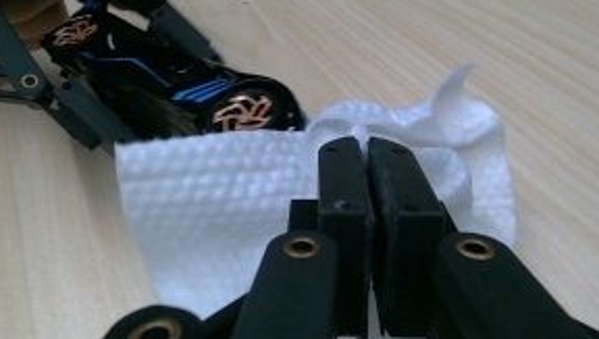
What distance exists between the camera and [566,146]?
0.184 m

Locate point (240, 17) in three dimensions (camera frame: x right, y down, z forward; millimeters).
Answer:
(-38, -99, 289)

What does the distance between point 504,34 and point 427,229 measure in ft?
0.683

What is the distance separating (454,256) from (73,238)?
0.554 ft

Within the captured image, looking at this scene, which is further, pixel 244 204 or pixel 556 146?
pixel 556 146

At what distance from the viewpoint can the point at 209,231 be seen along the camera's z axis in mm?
111

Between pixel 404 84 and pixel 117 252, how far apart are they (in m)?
0.151

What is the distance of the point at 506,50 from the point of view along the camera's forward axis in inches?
9.07

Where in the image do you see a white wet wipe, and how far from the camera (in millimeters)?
[219, 204], 106 millimeters

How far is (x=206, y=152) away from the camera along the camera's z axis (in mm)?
105

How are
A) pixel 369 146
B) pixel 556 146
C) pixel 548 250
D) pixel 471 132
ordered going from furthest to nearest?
pixel 556 146
pixel 548 250
pixel 471 132
pixel 369 146

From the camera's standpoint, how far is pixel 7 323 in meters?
0.168

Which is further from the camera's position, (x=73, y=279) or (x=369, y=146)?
(x=73, y=279)

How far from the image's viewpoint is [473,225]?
13.1 centimetres

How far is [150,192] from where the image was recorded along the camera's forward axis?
10.5cm

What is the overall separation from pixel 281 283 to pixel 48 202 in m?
0.179

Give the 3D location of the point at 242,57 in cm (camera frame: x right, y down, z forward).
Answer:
(-3.3, -6.5, 25.9)

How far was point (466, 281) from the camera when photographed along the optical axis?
0.201ft
